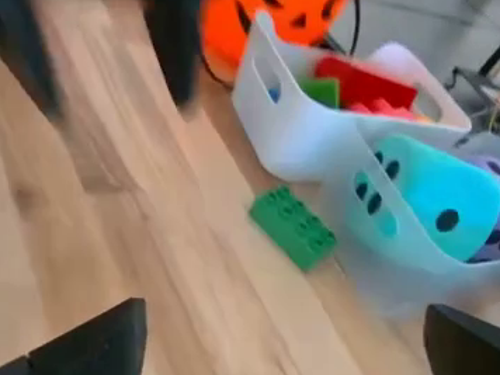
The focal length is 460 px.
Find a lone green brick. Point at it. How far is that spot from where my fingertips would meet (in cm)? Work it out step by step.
Where the fingertips would meet: at (289, 319), depth ~ 10.9 cm
Lone green brick: at (291, 225), depth ~ 33.3 cm
Forward = object depth - fingertip depth = 33.3 - 10.9 = 22.4 cm
Right of the fingertips ~ 2.3 cm
Down from the fingertips ~ -3.0 cm
Distance = sqrt(forward**2 + right**2 + down**2) = sqrt(22.4**2 + 2.3**2 + (-3.0)**2) = 22.7 cm
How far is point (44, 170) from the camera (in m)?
0.30
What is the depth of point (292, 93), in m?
0.34
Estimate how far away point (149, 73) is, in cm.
42.3
